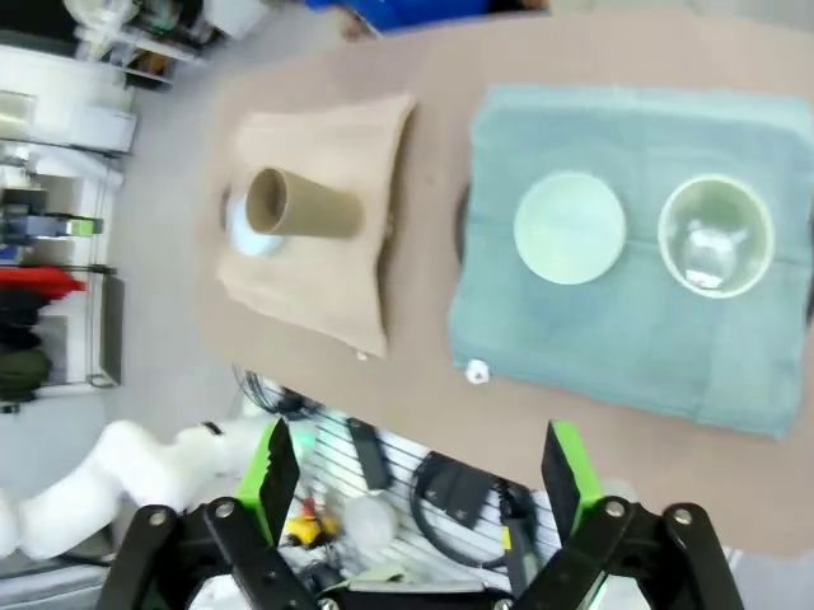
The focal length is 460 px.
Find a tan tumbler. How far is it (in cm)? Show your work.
Location: (307, 216)
Edges: (302, 236), (305, 179)
Size in the image = √((305 - 302)² + (236 - 179)²) = 57 px
Real size ≈ 7.4 cm
Depth = focal length · real size / size in the image = 460 · 7.4 / 57 = 59.7 cm
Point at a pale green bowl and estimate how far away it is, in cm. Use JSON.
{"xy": [716, 229], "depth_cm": 39.5}
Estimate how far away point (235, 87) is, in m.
0.867
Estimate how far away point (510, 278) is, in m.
0.529
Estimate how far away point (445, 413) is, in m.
0.595
